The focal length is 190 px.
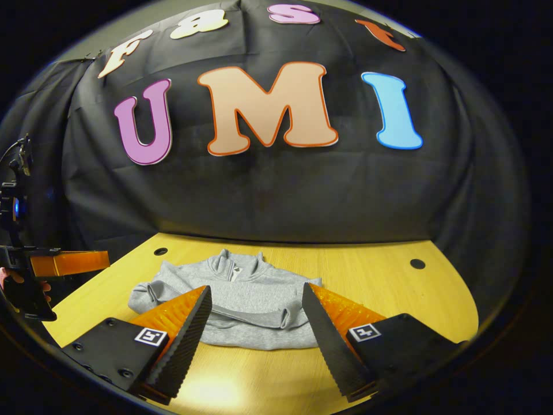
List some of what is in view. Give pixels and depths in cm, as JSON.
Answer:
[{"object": "hoodie", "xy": [238, 300], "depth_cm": 32.0}]

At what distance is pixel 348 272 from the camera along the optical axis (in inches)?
16.49

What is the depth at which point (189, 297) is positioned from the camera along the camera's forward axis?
11.0cm

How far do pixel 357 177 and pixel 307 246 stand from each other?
0.915 ft

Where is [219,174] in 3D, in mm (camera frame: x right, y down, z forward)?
(-168, -113, 521)

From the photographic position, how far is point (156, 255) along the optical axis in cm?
51.7

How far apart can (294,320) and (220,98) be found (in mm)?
628

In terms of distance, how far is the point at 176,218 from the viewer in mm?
589

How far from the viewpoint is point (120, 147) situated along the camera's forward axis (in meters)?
0.444

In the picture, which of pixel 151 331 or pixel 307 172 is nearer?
pixel 151 331

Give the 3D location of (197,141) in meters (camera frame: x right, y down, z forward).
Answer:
(-0.227, -0.225, 0.480)

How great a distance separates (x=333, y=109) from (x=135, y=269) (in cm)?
81.3

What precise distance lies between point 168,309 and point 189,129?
1.777 feet

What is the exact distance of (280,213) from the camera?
545mm

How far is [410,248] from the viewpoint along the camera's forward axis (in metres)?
0.479

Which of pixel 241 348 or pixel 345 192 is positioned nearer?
pixel 241 348

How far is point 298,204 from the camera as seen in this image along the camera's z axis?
53.1cm

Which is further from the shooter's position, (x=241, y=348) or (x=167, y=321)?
(x=241, y=348)
